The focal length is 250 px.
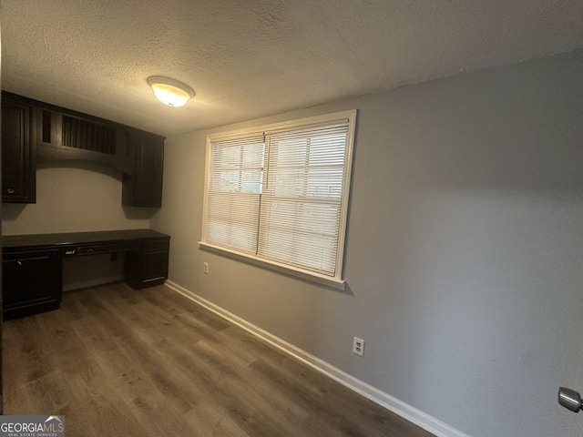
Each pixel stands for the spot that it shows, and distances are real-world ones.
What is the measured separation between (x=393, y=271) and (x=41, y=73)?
304 centimetres

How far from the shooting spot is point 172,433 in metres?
1.52

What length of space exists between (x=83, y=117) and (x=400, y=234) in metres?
3.53

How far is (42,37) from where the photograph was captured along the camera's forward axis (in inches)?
59.5

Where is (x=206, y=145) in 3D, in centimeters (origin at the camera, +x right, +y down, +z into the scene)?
(-103, -89, 307)

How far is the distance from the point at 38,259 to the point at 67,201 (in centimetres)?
89

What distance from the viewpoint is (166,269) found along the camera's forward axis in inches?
142

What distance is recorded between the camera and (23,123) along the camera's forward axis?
98.0 inches

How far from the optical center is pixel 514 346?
142cm

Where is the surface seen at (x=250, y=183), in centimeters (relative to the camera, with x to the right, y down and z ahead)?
(-44, -37, 266)

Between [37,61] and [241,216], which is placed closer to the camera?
[37,61]

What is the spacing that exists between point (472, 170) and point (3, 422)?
306cm

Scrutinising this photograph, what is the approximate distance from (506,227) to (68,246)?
152 inches

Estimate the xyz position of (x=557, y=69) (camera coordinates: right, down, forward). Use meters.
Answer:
(1.40, -0.78, 1.33)

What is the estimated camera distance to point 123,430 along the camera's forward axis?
151cm

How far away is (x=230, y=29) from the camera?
135cm

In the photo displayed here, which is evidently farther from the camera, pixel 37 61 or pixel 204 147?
pixel 204 147

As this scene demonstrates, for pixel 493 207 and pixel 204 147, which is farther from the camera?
pixel 204 147

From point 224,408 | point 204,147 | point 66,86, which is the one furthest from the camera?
point 204,147

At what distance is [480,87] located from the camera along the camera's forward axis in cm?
150

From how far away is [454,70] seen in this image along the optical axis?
1526 mm

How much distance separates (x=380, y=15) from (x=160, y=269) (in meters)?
3.66

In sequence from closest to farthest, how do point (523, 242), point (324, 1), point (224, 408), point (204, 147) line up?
point (324, 1), point (523, 242), point (224, 408), point (204, 147)
